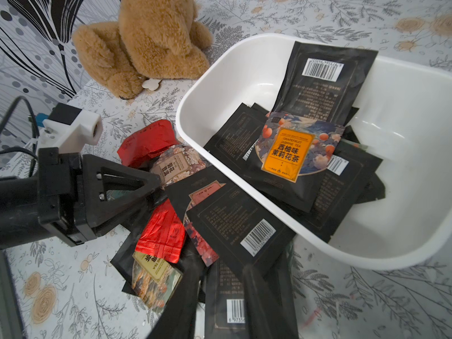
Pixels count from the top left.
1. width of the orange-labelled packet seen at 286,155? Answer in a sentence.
The width of the orange-labelled packet seen at 286,155 is 1.4 in.
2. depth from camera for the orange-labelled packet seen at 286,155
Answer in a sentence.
Measured from the camera, the orange-labelled packet seen at 286,155 is 7.6 in away.
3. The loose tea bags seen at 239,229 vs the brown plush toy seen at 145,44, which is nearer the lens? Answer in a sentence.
Of the loose tea bags seen at 239,229 and the brown plush toy seen at 145,44, the lower depth value goes to the loose tea bags.
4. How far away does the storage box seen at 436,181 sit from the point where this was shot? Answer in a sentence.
From the lens, the storage box seen at 436,181 is about 5.8 in away.
